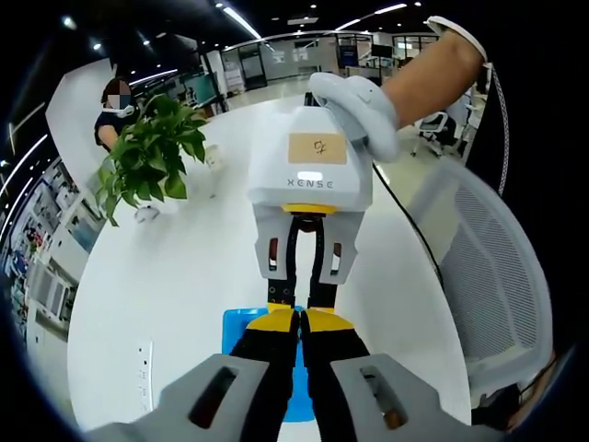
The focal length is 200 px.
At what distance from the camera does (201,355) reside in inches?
9.70

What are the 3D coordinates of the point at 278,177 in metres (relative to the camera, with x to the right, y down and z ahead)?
(-0.009, -0.019, 0.082)

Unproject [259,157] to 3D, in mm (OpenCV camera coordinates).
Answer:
(-18, -30, 85)

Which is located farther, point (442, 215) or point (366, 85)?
point (442, 215)

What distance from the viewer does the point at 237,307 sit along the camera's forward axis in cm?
31.0

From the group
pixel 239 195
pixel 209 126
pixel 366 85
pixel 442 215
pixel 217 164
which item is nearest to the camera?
pixel 366 85

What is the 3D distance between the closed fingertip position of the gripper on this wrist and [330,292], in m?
0.044

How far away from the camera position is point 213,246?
41.1 centimetres

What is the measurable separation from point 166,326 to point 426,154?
252.8cm

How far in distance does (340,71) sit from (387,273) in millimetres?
6249

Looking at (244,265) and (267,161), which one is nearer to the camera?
(267,161)

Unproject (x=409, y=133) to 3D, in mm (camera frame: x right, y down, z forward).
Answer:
(1536, -1233, 2186)

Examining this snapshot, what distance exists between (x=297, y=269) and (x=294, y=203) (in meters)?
0.276

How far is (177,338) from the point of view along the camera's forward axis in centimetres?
26.8

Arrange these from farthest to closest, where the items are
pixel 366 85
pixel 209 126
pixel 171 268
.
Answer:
pixel 209 126, pixel 171 268, pixel 366 85

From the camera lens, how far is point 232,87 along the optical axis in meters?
4.553

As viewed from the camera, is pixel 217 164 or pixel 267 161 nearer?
pixel 267 161

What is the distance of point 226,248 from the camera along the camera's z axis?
0.403 m

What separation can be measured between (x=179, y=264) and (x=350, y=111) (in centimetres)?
45.6

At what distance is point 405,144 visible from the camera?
1995mm

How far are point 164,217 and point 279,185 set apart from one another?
60.6 cm

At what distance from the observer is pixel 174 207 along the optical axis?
522 mm

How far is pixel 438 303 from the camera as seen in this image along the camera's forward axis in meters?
0.251

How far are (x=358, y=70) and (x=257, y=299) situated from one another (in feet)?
18.143

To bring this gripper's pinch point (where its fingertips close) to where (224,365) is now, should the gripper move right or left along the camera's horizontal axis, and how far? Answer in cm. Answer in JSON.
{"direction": "left", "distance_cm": 2.9}

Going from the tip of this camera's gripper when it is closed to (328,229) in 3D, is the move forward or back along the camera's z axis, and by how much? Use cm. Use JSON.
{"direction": "forward", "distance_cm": 3.3}

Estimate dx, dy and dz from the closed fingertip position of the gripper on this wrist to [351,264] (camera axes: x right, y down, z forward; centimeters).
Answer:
(3.9, -2.4, 3.6)
